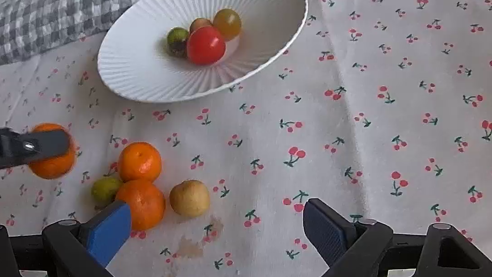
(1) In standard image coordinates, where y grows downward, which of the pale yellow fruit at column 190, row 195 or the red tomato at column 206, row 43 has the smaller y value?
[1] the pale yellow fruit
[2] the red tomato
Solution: [2]
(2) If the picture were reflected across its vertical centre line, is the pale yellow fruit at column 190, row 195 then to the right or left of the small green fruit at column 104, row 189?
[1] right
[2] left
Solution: [2]
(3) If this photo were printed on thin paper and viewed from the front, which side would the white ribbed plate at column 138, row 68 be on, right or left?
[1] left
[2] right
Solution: [1]
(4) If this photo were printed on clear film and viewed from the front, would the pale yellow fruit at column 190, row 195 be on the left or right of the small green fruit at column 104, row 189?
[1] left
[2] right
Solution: [2]
